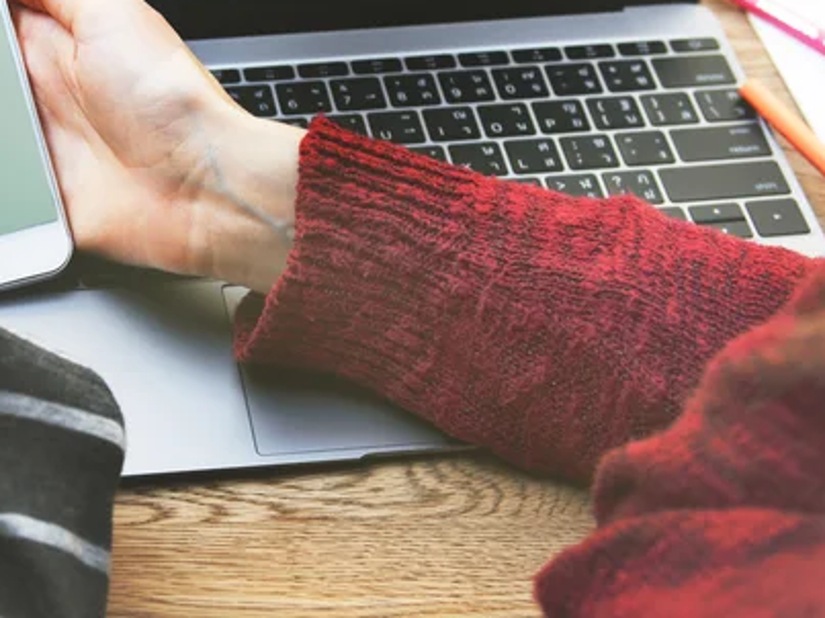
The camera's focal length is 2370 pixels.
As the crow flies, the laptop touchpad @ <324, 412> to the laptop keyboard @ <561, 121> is 14.1 centimetres.
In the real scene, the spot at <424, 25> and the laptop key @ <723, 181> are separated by 11.9 centimetres, point to point.
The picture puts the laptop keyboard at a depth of 79.1 centimetres.
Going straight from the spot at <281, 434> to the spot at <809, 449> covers 18.8 centimetres.
